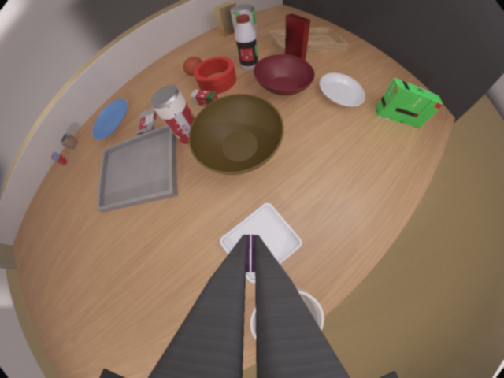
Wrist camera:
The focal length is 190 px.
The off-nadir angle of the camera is 17 degrees.
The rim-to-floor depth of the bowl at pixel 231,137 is 0.059 m.
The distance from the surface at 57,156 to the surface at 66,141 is 0.062 m.
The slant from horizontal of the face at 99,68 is 90 degrees.
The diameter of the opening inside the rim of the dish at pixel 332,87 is 0.111 m.
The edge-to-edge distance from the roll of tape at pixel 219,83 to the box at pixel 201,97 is 0.016 m.
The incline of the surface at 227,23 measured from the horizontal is 89 degrees.
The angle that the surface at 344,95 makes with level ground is 0 degrees.
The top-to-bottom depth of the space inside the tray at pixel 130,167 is 0.016 m.
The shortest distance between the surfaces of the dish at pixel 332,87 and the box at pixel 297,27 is 0.067 m.
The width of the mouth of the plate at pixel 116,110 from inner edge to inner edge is 0.140 m.
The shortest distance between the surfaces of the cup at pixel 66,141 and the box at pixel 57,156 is 0.031 m.
